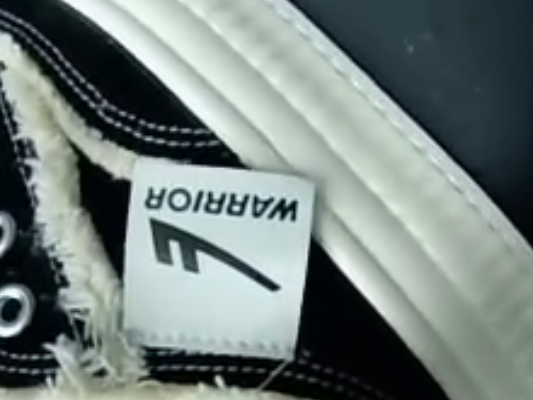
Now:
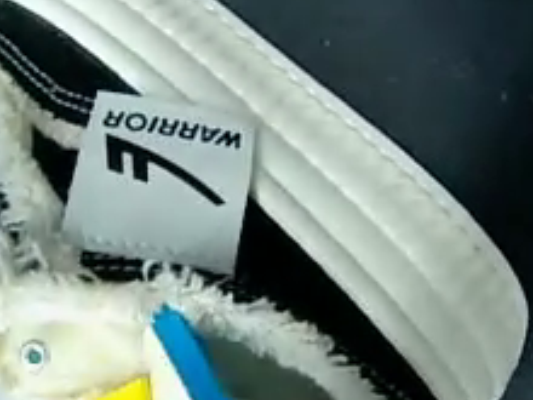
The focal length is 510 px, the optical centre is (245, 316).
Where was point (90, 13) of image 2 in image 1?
[135, 2]
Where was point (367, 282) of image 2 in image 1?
[435, 319]
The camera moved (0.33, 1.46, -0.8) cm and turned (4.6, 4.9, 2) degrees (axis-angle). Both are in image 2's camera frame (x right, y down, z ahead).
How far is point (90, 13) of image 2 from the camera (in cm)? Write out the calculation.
Match in image 1: (135, 2)
Lens distortion: too large to triangulate
Estimated depth ≈ 10.5 cm
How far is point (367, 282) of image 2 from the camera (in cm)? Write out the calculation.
Match in image 1: (435, 319)
Lens distortion: too large to triangulate
Estimated depth ≈ 10.7 cm
